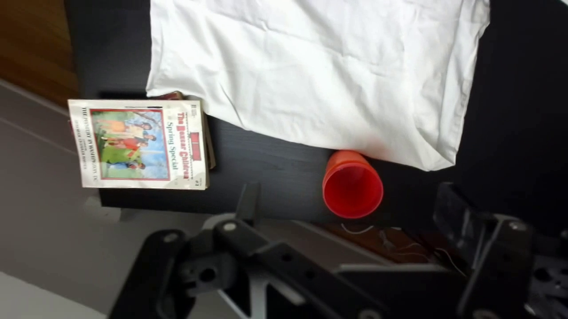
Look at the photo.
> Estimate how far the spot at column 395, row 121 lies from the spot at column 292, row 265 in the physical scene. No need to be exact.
0.42 m.
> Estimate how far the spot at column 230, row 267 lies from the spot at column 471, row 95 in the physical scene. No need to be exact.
0.46 m.
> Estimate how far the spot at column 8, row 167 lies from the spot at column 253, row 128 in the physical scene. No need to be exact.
0.59 m.
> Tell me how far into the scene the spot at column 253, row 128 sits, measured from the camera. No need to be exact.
0.49 m.
